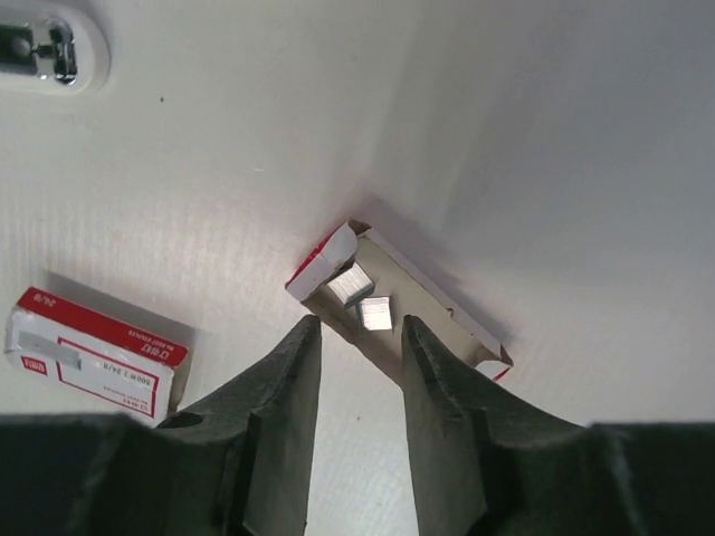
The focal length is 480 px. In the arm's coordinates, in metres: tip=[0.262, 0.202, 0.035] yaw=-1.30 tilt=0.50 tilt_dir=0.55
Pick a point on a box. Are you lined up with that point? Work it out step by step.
Box: pixel (353, 246)
Where the gripper would land: (371, 287)
Error right in the picture ≈ -0.005 m
Error up in the picture ≈ 0.018 m
Picture right, in the arm's axes = (cos(yaw), sin(yaw)) = (cos(-1.30), sin(-1.30)) = (0.267, -0.964)
Picture up, in the arm's axes = (-sin(yaw), cos(yaw)) = (0.964, 0.267)
Move = error right * picture right + error up * picture up = -0.005 * (0.267, -0.964) + 0.018 * (0.964, 0.267) = (0.016, 0.010) m
Target = tip + move = (0.262, 0.202) + (0.016, 0.010) = (0.278, 0.212) m
Distance to move = sqrt(0.016^2 + 0.010^2) = 0.019 m
Lined up (within 0.02 m)? 0.019 < 0.02, so yes
